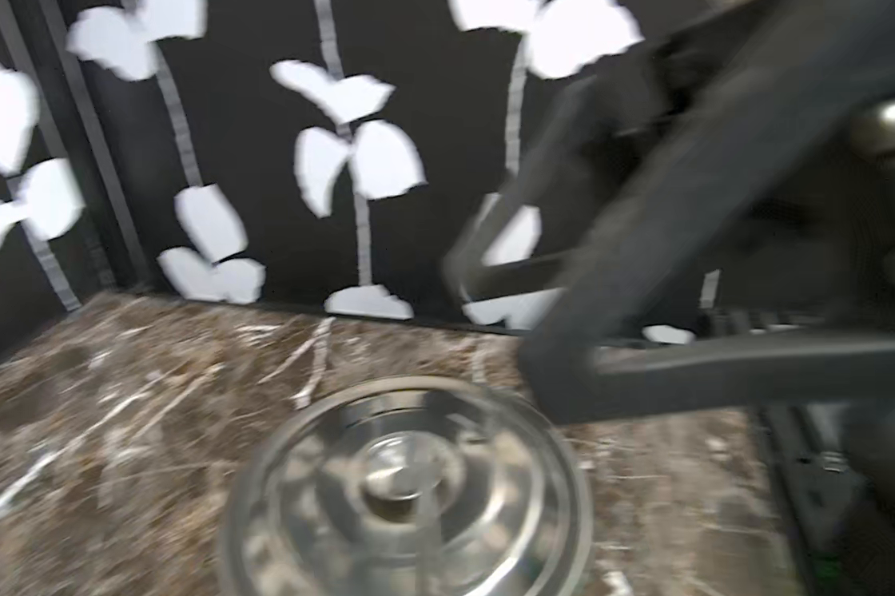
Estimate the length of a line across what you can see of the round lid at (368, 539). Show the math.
Real size ≈ 25.6 cm
Edges: (220, 571), (588, 492)
Size in pixels = √((588 − 220)² + (571 − 492)²) = 376 px
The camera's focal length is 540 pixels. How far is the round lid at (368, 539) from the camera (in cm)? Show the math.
Distance = focal length × real size / size in pixels = 540 × 25.6 / 376 = 36.8 cm
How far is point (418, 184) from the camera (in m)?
0.586
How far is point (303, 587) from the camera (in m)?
0.335
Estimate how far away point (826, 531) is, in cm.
35.0
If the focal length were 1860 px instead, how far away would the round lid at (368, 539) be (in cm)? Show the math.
Distance = focal length × real size / size in pixels = 1860 × 25.6 / 376 = 126.6 cm
